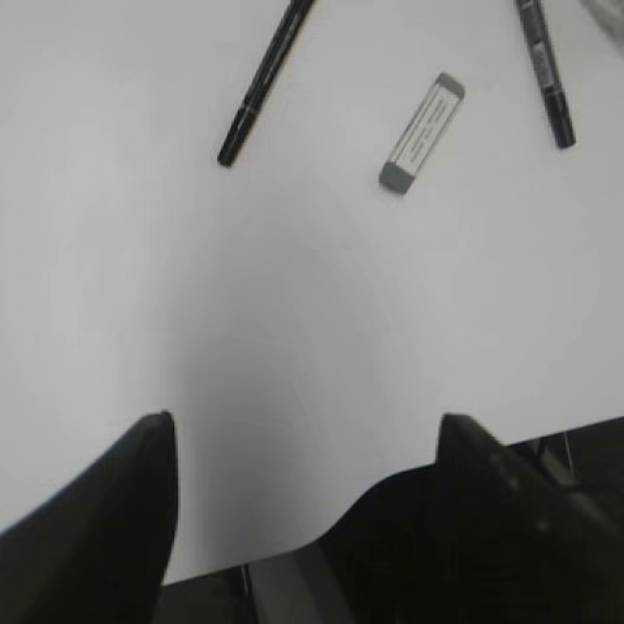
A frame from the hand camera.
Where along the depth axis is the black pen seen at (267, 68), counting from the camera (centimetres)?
30.2

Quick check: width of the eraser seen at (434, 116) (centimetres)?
1.6

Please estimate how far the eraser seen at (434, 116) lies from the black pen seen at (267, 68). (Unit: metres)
0.084

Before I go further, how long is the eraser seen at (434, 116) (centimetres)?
6.3

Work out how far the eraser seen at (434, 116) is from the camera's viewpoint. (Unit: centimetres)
31.2

